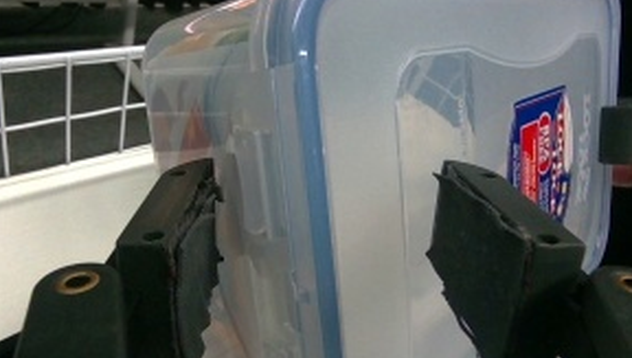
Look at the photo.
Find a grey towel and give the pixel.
I don't see a grey towel.
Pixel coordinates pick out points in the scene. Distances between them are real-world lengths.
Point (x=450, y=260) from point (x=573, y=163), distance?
approx. 0.146 metres
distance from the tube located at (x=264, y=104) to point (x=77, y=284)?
I can't see the tube here.
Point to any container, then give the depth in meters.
(x=367, y=139), 0.102 metres
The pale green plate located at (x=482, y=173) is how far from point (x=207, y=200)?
I'd need a view that shows the pale green plate, and this one doesn't.
